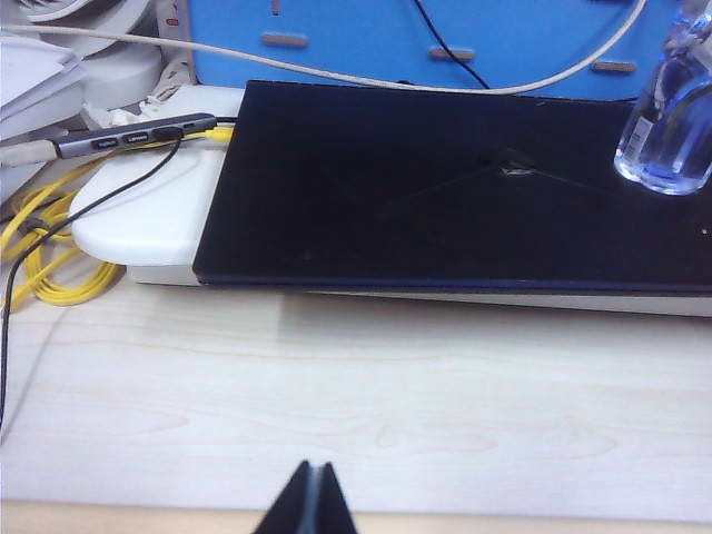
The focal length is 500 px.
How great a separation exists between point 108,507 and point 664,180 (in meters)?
0.348

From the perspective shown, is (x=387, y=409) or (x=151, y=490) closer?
(x=151, y=490)

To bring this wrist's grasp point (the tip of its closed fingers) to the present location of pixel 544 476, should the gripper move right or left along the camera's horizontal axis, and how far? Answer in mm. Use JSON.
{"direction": "right", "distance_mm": 96}

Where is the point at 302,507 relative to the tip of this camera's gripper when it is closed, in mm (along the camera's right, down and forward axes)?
(-1, -1, -16)

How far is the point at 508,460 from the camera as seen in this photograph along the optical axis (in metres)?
0.250

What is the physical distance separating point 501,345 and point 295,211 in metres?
0.147

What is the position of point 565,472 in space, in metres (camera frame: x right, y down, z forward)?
(0.097, 0.099, 0.247)

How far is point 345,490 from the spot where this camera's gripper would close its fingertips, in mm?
150

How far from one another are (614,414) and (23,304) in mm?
345

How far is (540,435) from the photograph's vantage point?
26.2 centimetres

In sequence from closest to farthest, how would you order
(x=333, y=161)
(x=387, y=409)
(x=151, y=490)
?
(x=151, y=490), (x=387, y=409), (x=333, y=161)

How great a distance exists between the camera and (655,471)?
25.2cm

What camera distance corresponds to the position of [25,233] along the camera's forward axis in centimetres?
33.2

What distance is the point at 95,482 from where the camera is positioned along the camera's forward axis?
0.226 m

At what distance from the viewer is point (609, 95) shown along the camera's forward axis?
48.8 cm

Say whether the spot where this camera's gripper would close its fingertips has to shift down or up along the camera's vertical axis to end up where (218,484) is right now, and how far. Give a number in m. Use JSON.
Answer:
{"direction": "down", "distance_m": 0.060}

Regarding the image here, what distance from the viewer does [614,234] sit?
272 mm

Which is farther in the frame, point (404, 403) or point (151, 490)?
point (404, 403)

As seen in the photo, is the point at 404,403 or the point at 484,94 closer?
the point at 404,403

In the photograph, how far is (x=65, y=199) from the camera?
33.8cm

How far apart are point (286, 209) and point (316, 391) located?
0.098 metres

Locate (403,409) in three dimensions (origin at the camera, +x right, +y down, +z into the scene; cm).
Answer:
(2.0, 7.5, 26.6)

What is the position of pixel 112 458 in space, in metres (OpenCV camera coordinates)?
(-0.117, 0.088, 0.235)

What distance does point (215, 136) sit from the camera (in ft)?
1.198

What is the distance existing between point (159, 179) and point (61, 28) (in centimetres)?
25.7

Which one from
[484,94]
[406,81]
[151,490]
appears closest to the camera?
[151,490]

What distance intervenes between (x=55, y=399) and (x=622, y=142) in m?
0.371
